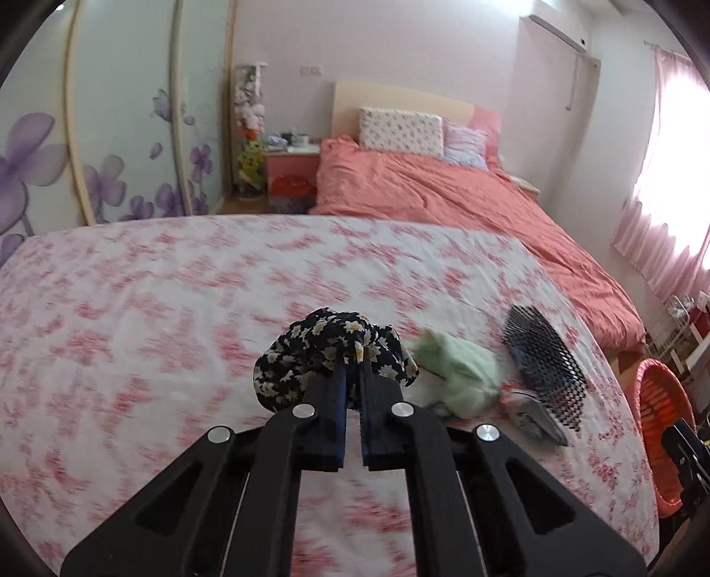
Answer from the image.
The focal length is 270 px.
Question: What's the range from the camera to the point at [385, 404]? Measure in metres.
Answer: 0.083

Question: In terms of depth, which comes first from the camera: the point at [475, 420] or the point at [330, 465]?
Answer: point at [330, 465]

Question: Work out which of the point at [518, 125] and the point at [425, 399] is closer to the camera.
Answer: point at [425, 399]

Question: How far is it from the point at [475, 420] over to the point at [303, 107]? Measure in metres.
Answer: 2.369

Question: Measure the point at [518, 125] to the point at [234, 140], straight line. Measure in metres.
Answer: 2.657

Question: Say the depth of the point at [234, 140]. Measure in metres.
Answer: 1.888

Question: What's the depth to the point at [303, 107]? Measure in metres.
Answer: 1.858

